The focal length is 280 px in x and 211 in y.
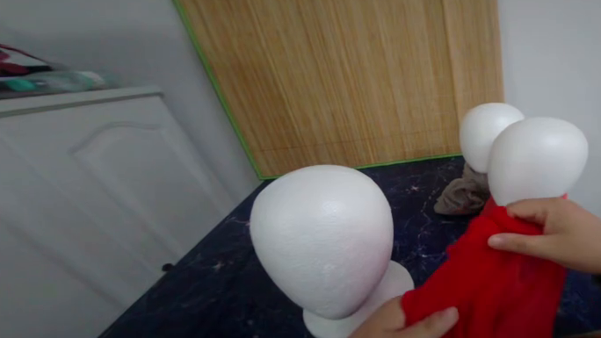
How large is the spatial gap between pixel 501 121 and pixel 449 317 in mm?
518

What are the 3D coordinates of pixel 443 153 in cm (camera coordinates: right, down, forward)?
(45.3, -6.8, 86.5)

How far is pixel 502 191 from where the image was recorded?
37.2cm

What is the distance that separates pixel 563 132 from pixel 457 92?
0.504 m

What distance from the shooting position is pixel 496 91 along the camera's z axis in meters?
0.714

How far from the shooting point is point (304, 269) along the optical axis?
31.0cm

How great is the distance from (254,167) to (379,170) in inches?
16.40

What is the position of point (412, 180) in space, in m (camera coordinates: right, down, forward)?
(0.307, 0.049, 0.784)

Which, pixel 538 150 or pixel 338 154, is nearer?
pixel 538 150

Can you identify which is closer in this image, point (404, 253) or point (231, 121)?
point (404, 253)

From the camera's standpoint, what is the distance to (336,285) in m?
0.302

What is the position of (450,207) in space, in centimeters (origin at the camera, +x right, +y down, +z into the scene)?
(30.6, 11.8, 55.1)

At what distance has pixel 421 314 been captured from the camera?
20.0 centimetres

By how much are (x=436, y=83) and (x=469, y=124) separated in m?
0.311

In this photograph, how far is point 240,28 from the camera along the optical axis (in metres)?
0.869

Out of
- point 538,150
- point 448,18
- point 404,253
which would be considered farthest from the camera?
point 448,18

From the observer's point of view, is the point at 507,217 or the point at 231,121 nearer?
the point at 507,217

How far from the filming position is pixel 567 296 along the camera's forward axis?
0.287m

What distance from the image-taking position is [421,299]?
0.205m

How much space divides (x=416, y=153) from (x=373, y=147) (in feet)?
0.483

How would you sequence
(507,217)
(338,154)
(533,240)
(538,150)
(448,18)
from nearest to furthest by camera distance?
1. (533,240)
2. (507,217)
3. (538,150)
4. (448,18)
5. (338,154)

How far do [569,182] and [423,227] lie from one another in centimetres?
32.0

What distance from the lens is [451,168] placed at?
2.535 ft
